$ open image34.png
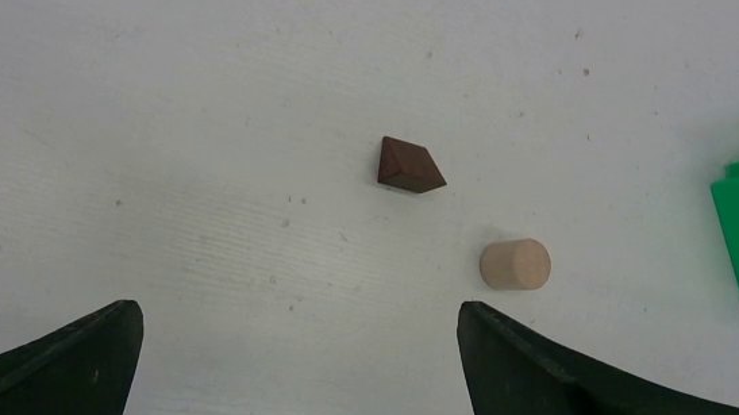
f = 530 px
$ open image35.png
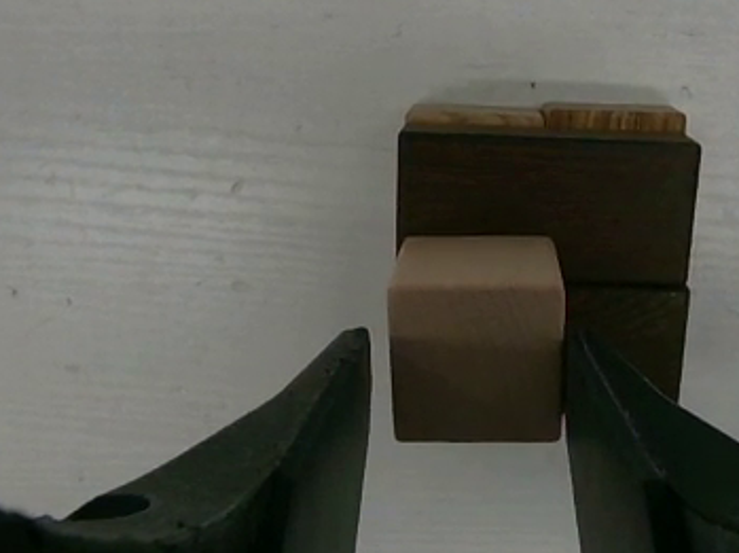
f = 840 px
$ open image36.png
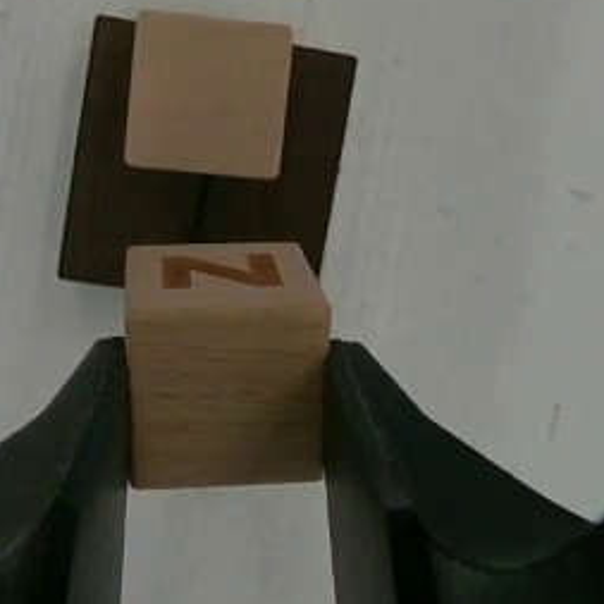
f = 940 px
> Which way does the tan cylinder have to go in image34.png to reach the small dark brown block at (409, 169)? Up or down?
Up
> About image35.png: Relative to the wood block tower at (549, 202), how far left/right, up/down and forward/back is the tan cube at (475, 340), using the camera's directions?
Left: 1.4 cm, down: 2.4 cm, back: 1.9 cm
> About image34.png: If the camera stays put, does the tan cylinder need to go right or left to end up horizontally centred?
Left
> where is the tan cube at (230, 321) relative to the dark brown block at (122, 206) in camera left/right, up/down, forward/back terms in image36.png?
Right: 2.5 cm, down: 1.8 cm, back: 7.5 cm
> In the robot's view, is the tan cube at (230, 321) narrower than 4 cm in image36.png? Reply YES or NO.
YES
